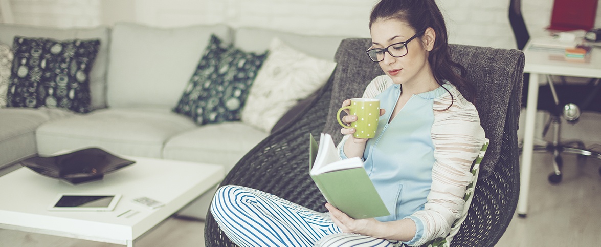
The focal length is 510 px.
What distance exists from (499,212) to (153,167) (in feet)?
4.64

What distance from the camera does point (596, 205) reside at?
2.55 m

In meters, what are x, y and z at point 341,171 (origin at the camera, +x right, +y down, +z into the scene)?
(0.08, 0.09, 0.96)

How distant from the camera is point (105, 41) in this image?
10.3 feet

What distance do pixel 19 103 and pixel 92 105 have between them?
382mm

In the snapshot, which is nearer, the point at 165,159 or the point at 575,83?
the point at 165,159

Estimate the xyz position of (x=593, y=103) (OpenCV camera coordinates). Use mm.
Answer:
(1479, -100, 2588)

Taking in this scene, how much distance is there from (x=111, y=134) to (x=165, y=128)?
0.84 ft

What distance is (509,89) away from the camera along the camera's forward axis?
1330mm

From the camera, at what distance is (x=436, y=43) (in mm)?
1220

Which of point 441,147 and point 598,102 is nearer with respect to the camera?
point 441,147

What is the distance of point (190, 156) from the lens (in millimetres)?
2367

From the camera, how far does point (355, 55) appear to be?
63.7 inches

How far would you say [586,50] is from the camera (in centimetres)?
240

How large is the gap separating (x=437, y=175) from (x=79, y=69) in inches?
94.4

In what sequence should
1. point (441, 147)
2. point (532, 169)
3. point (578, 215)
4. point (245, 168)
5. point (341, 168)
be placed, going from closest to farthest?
1. point (341, 168)
2. point (441, 147)
3. point (245, 168)
4. point (578, 215)
5. point (532, 169)

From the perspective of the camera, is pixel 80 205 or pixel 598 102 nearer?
pixel 80 205

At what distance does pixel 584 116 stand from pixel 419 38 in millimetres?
2670

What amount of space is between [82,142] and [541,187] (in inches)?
95.1

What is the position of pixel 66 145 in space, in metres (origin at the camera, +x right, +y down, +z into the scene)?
(-1.16, 0.11, 2.54)

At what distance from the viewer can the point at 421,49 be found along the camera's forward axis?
1.21 meters

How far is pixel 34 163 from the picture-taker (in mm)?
1895

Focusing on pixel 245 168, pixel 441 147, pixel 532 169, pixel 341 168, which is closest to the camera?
pixel 341 168
